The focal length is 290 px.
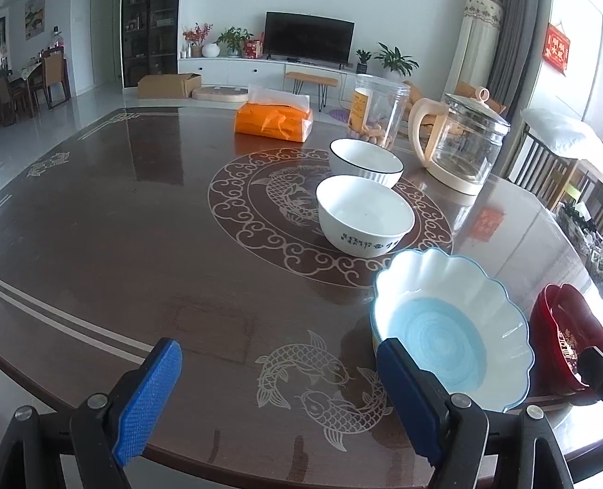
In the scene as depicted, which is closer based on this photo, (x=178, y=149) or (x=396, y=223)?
(x=396, y=223)

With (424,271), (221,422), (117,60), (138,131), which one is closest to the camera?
(221,422)

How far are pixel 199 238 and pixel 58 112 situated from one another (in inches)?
156.44

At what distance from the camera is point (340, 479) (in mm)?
152

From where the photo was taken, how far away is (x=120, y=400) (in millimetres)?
62

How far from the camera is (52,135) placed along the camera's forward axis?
184.6cm

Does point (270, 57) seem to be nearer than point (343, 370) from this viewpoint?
No

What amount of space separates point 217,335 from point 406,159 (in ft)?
1.766

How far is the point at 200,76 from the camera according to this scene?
250.9 centimetres

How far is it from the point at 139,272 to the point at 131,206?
0.412ft

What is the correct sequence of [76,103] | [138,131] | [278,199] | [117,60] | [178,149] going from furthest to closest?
[117,60]
[76,103]
[138,131]
[178,149]
[278,199]

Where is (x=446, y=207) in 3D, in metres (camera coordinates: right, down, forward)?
(0.256, -0.067, 0.459)

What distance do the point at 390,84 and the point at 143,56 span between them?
3.327 meters

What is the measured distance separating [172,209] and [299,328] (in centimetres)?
22.2

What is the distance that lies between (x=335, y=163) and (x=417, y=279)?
19.9 centimetres

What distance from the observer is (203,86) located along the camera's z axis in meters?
2.603

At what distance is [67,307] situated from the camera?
208 mm

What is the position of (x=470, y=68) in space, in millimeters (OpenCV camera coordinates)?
(1614, -1677, 1988)

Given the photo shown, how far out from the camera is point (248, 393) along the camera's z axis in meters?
0.193

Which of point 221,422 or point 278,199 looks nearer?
point 221,422

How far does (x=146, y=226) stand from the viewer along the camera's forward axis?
0.310m

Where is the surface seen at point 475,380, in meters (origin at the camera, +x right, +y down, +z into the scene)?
(0.167, 0.122, 0.212)

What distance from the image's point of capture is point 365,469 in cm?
15.9
